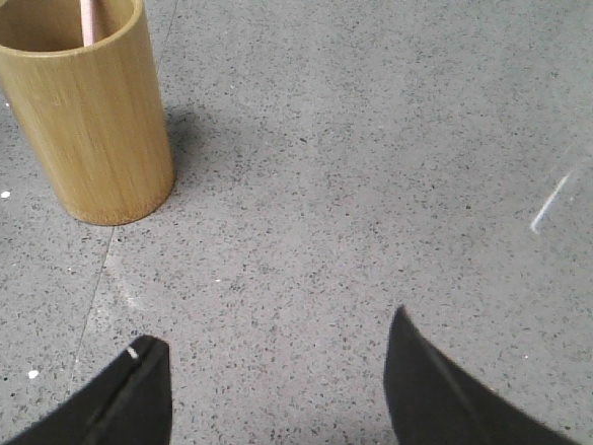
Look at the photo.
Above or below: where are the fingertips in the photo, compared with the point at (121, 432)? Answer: The fingertips appear above the point at (121, 432) in the photo.
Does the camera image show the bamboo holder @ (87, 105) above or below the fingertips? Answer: The bamboo holder @ (87, 105) appears above the fingertips in the camera image.
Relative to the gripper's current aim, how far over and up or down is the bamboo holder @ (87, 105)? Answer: Depth aside, aligning with the bamboo holder needs a move of 92 millimeters left and 42 millimeters up.
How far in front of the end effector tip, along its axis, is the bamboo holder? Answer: The axial distance from the jaws to the bamboo holder is 156 millimeters.
